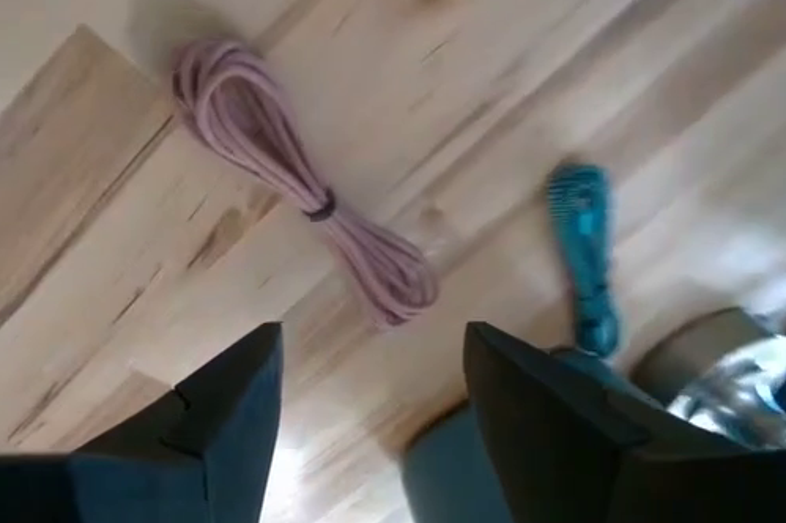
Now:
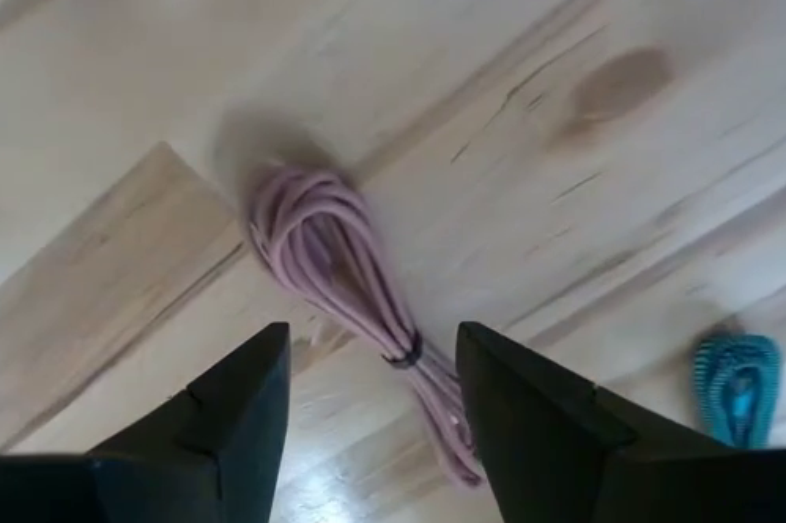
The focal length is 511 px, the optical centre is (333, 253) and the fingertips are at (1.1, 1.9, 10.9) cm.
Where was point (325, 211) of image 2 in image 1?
[237, 75]
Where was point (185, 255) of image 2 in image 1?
[117, 135]
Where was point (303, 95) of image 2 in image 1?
out of view
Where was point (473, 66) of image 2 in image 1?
out of view
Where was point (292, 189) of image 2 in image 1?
[206, 59]
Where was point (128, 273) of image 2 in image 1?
[64, 160]
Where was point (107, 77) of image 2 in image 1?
out of view
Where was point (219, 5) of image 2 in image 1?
out of view
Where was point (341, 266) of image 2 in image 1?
[259, 130]
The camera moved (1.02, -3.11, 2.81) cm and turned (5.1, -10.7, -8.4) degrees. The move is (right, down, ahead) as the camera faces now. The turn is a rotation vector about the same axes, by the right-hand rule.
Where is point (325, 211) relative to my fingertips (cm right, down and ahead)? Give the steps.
Same point in image 1: (237, 75)
Lens distortion: small
Without the rotation = (237, 75) rotated by (-5.1, 10.7, 8.4) degrees = (357, 122)
Shift in y = 122 - 211 = -89 px
Pixels from centre = 122 - 253 = -131 px
Depth = (focal length * move down - pixels from centre * move ahead) / shift = (511 * (-3.11) - (-131) * 2.81) / (-89) = (-1589.21 - (-368.11)) / (-89) = -1221.1 / (-89) = 13.7 cm
Right of the camera = (x - centre x) * depth / focal length = (325 - 333) * 13.7 / 511 = -0.2 cm
Down from the camera = (y - centre y) * depth / focal length = (211 - 253) * 13.7 / 511 = -1.1 cm
Offset = (right, down, depth) - fingertips = (-0.2, -1.1, 13.7) - (1.1, 1.9, 10.9) = (-1.3, -3.0, 2.8) cm
Would closing now pinch that exact spot? no
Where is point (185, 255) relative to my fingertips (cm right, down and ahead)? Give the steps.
Same point in image 1: (117, 135)
Lens distortion: small
Without the rotation = (117, 135) rotated by (-5.1, 10.7, 8.4) degrees = (239, 166)
Shift in y = 166 - 255 = -89 px
Pixels from centre = 166 - 253 = -87 px
Depth = (focal length * move down - pixels from centre * move ahead) / shift = (511 * (-3.11) - (-87) * 2.81) / (-89) = (-1589.21 - (-244.47)) / (-89) = -1344.74 / (-89) = 15.1 cm
Right of the camera = (x - centre x) * depth / focal length = (185 - 333) * 15.1 / 511 = -4.4 cm
Down from the camera = (y - centre y) * depth / focal length = (255 - 253) * 15.1 / 511 = 0.1 cm
Offset = (right, down, depth) - fingertips = (-4.4, 0.1, 15.1) - (1.1, 1.9, 10.9) = (-5.5, -1.8, 4.2) cm
Would closing now pinch that exact spot? no
